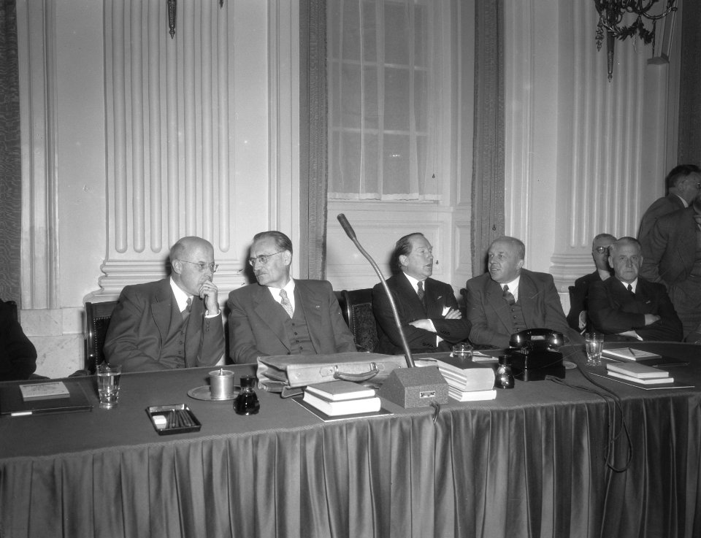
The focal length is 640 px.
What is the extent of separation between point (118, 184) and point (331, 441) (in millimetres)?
2805

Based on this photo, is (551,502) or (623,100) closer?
(551,502)

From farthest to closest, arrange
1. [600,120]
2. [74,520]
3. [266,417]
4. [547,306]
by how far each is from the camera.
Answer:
[600,120] > [547,306] > [266,417] > [74,520]

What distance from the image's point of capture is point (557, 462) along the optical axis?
2.15 metres

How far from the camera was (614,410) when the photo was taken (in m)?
2.20

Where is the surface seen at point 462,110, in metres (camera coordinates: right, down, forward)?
(0.95, -1.34, 5.42)

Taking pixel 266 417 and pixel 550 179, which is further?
pixel 550 179

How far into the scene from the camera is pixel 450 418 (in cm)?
204

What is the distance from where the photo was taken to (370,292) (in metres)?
3.85

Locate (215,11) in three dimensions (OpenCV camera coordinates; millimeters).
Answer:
(-908, -1728, 4301)

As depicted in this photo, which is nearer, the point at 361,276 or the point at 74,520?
the point at 74,520

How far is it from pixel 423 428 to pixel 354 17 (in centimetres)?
406

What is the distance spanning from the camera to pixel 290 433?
1.86m

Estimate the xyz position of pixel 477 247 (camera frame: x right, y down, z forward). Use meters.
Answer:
(1.00, -0.17, 5.07)

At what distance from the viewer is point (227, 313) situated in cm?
422

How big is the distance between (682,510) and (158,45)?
383 cm

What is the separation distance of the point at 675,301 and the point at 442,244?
73.1 inches

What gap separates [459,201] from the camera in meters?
5.46

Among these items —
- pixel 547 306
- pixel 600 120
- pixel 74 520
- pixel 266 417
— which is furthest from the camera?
pixel 600 120

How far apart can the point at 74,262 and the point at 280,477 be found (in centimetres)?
282

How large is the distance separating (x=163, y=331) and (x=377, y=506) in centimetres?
156

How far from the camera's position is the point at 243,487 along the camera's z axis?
1830 mm

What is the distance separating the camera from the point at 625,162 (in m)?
5.35
